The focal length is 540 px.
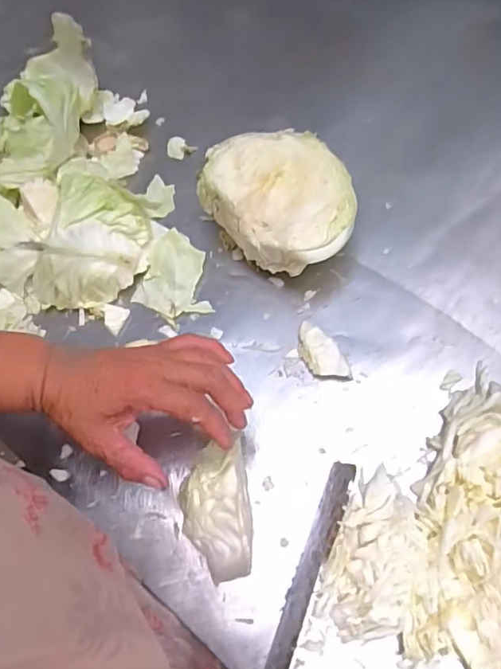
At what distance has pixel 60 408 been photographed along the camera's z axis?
382 mm

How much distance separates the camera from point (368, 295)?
0.553 metres

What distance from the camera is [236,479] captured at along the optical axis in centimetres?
43.2

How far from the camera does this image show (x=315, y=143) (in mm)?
549

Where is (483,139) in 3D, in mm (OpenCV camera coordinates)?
(272, -227, 617)

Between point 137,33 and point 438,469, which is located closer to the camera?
point 438,469

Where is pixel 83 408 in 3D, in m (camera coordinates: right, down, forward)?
(-0.115, 0.051, 0.377)

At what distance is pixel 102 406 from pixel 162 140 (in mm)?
403

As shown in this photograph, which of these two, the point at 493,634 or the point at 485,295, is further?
the point at 485,295

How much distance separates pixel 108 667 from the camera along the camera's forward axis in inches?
10.32

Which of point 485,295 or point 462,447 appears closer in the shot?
point 462,447

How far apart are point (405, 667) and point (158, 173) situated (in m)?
0.542

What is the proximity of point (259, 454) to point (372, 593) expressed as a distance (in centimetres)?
14.3

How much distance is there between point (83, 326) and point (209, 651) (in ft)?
1.028

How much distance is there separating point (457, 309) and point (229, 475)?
281 mm

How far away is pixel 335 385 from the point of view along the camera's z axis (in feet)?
1.692

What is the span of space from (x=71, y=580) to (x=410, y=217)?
48.7cm

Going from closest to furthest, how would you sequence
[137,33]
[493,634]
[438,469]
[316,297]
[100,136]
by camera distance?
[493,634] < [438,469] < [316,297] < [100,136] < [137,33]

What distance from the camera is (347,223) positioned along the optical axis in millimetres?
516

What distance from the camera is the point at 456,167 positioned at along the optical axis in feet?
1.989

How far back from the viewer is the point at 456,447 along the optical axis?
0.466 metres

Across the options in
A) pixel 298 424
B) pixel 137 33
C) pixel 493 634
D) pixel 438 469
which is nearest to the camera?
pixel 493 634

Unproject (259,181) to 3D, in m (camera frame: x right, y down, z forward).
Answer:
(0.009, -0.149, 0.518)
